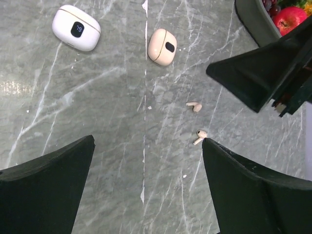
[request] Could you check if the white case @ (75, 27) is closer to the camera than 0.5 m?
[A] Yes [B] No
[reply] [A] Yes
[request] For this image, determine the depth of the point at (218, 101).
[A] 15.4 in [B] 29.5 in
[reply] [A] 15.4 in
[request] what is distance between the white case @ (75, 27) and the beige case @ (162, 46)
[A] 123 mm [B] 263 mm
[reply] [A] 123 mm
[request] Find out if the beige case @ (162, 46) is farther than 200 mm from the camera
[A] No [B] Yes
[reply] [B] Yes
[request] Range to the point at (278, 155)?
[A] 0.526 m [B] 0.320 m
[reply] [A] 0.526 m
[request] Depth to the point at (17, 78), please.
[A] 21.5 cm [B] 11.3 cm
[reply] [A] 21.5 cm
